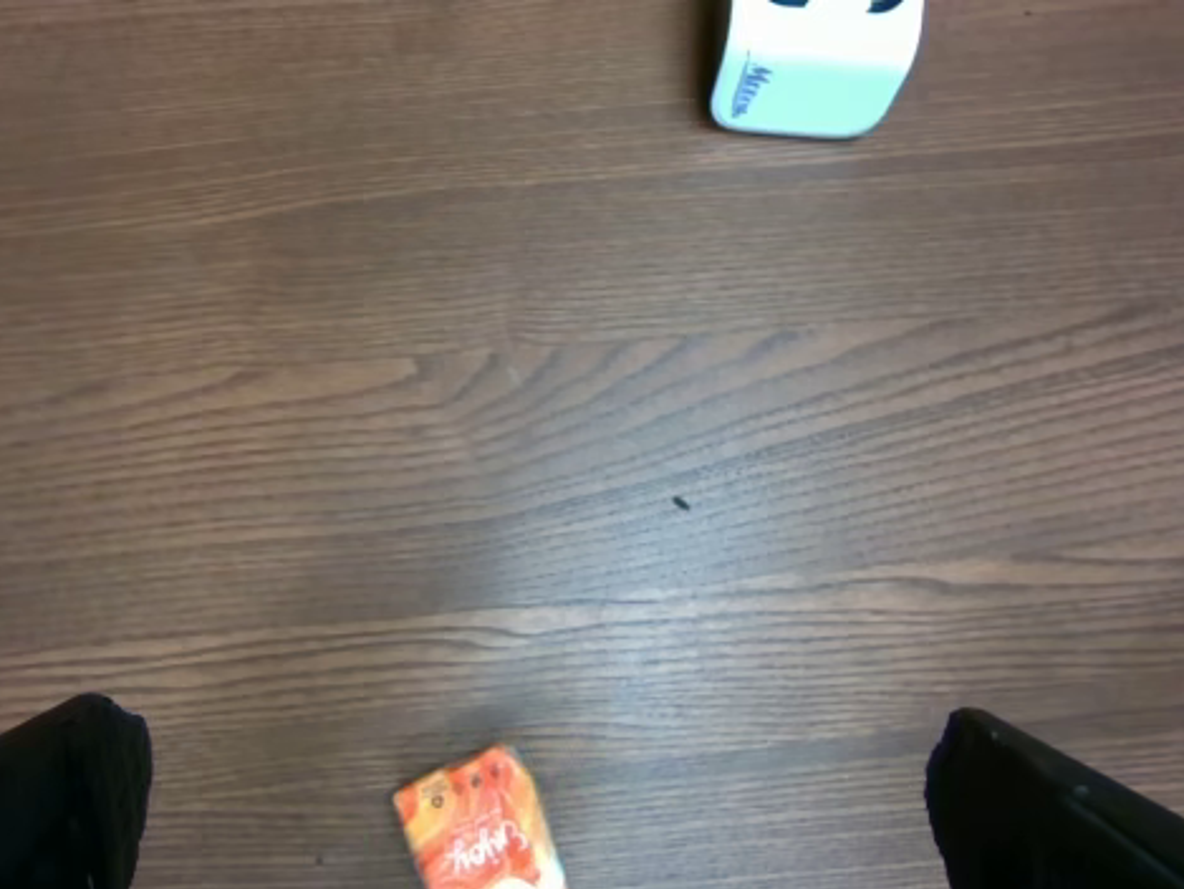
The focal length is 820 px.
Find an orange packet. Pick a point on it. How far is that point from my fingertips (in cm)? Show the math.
Where the fingertips would meet: pixel (521, 747), depth ≈ 9.5 cm
Orange packet: pixel (470, 809), depth ≈ 32.2 cm
Ahead = object depth − fingertip depth = 32.2 − 9.5 = 22.7 cm
Right of the fingertips ≈ -2.2 cm
Down from the fingertips ≈ 10.5 cm
Distance = √(ahead² + right² + down²) = √(22.7² + (-2.2)² + 10.5²) = 25.1 cm
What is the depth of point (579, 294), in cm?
40.6
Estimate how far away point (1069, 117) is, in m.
0.440
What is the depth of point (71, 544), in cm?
37.1
